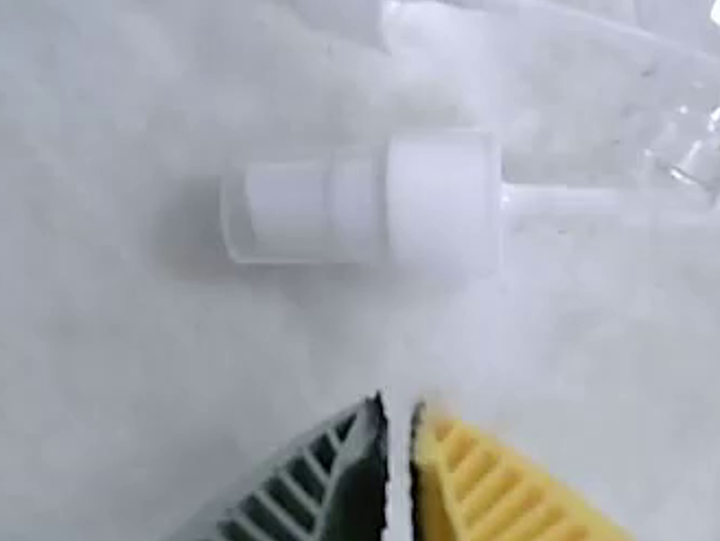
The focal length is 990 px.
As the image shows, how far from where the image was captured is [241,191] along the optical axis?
0.157 meters

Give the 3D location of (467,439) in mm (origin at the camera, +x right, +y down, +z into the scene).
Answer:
(13, 21, 123)

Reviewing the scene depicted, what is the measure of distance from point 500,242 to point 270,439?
0.048 metres

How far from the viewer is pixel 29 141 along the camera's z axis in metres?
0.163

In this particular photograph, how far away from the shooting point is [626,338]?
154mm

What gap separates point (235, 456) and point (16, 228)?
0.163ft

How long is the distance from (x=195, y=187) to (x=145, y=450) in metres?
0.042

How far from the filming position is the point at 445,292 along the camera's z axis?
157 mm

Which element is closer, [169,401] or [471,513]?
[471,513]

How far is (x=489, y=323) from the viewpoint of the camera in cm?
15.6

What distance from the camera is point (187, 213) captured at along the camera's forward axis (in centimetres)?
16.0

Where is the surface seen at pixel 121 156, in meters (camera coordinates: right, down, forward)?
(-0.038, -0.018, 0.161)

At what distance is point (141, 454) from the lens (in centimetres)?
16.0

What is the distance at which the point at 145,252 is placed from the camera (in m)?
0.161

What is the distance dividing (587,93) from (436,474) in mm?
70

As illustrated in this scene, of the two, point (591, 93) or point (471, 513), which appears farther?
point (591, 93)

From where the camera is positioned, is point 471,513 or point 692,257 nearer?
point 471,513

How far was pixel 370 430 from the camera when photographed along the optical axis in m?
0.126

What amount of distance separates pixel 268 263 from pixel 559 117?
0.051m

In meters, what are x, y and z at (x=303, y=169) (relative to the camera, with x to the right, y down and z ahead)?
(-0.009, -0.015, 0.152)

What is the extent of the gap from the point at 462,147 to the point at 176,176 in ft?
0.155
